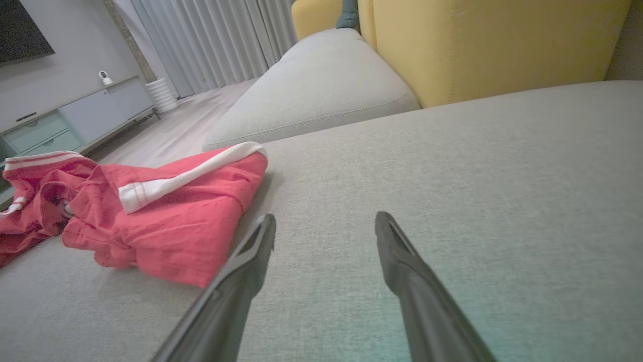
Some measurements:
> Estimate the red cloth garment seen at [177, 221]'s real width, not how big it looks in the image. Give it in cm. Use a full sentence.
The red cloth garment seen at [177, 221] has a width of 15.3 cm.
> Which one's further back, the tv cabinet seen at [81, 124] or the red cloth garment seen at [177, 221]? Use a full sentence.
As for the tv cabinet seen at [81, 124] and the red cloth garment seen at [177, 221], the farther away is the tv cabinet.
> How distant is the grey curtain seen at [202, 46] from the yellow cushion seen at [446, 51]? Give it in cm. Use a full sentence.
Between the yellow cushion seen at [446, 51] and the grey curtain seen at [202, 46], the distance is 385.2 cm.
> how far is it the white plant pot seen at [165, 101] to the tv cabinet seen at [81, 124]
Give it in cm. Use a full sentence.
The distance of the white plant pot seen at [165, 101] from the tv cabinet seen at [81, 124] is about 122.7 cm.
